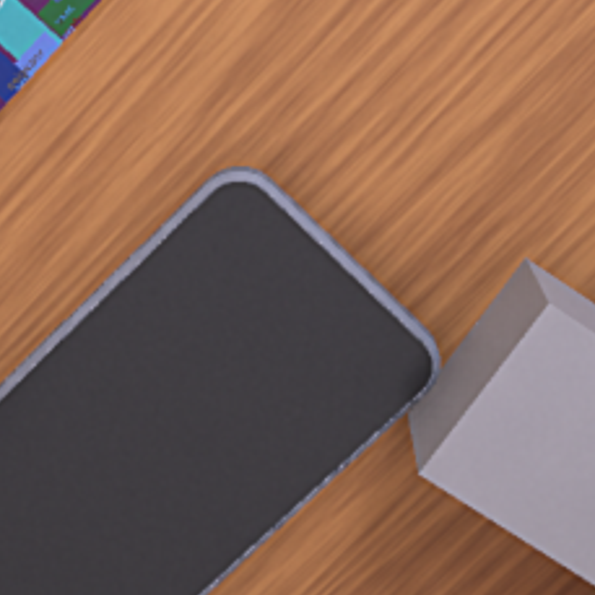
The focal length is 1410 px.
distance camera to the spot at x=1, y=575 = 35.3 centimeters
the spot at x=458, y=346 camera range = 34.2 centimeters
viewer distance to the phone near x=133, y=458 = 34.3 centimeters
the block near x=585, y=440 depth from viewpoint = 31.5 centimeters
